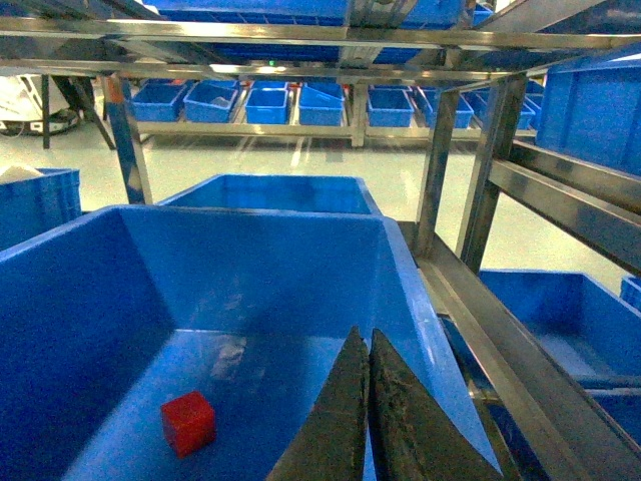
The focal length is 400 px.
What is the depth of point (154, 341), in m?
0.527
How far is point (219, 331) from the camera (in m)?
0.551
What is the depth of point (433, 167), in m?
0.882
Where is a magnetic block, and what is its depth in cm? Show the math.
Position in the image: (188, 424)
Edges: (176, 397), (201, 447)
Size in pixels = √((201 − 176)² + (447 − 397)²) = 56 px
True size ≈ 5.0 cm
Depth = focal length × true size ÷ size in pixels = 400 × 5.0 ÷ 56 = 35.7 cm
